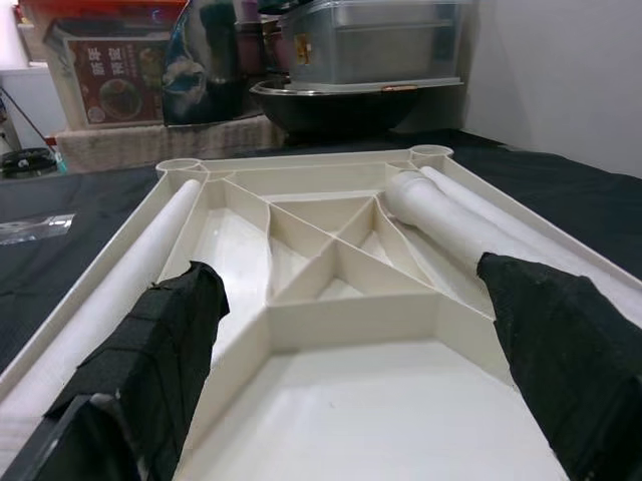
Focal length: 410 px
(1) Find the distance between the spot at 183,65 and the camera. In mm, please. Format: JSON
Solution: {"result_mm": 899}
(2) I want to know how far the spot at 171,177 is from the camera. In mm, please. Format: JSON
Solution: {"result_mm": 432}
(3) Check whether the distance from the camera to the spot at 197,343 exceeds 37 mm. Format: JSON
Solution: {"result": true}
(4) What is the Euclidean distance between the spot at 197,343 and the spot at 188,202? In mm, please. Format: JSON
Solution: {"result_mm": 295}
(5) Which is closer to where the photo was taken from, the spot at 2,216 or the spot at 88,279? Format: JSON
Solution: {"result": "spot at 88,279"}
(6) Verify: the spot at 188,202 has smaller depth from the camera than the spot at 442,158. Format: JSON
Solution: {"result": true}
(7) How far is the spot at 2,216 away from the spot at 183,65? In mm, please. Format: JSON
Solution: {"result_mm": 598}
